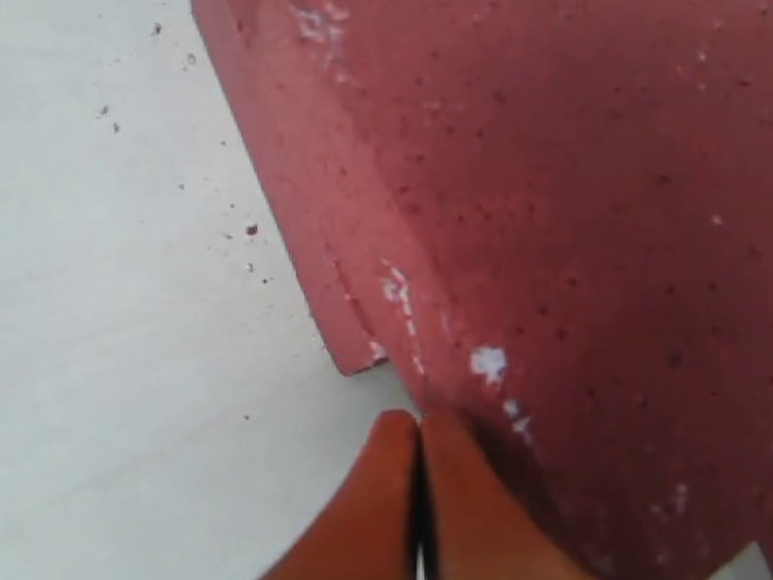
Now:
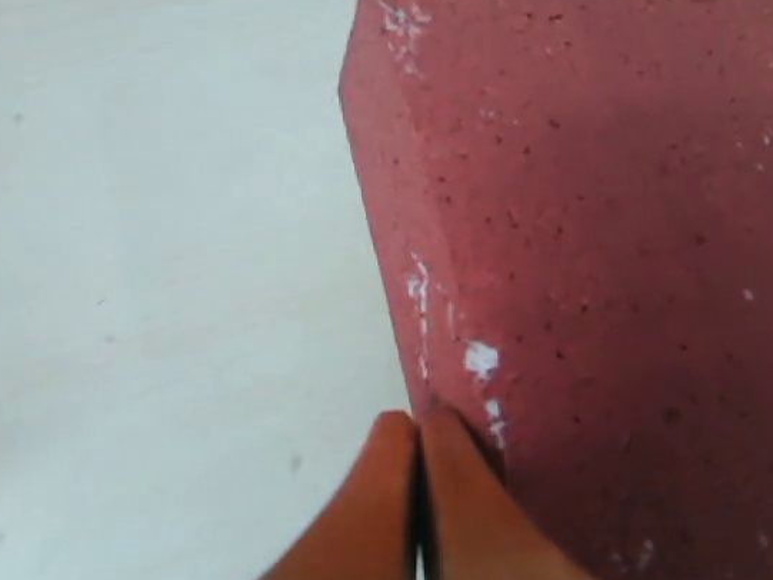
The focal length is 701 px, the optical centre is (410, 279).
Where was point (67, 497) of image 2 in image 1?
out of view
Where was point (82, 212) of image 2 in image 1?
out of view
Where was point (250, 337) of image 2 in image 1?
out of view
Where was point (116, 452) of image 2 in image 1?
out of view
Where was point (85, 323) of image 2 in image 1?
out of view
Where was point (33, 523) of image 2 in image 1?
out of view
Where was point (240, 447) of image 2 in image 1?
out of view
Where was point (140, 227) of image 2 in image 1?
out of view
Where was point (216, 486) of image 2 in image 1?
out of view
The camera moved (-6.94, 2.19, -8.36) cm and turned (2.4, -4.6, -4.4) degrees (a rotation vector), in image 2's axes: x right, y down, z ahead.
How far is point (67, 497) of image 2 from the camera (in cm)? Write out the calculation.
In image 1: out of view, so can't triangulate
Depth ≈ 23.1 cm
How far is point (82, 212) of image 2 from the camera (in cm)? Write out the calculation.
In image 1: out of view, so can't triangulate
Depth ≈ 25.4 cm
